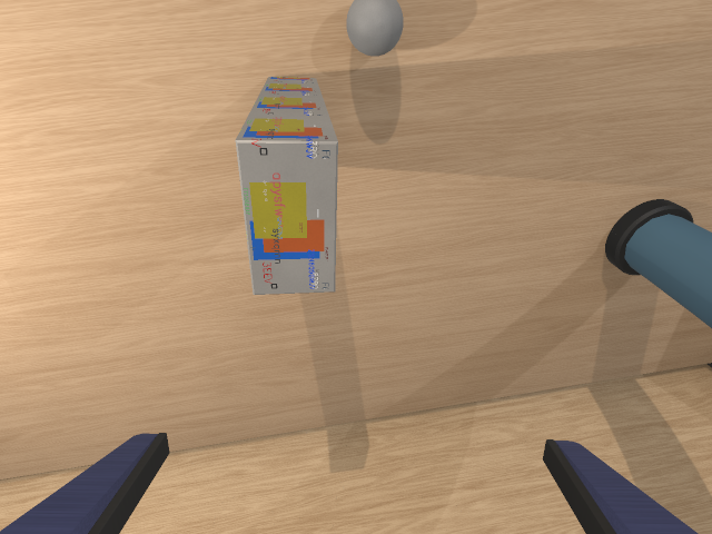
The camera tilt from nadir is 33 degrees.
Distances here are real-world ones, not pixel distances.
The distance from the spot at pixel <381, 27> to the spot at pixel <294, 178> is 7.3 inches.
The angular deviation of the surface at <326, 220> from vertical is 90 degrees.
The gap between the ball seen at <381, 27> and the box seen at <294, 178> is 1.5 inches.
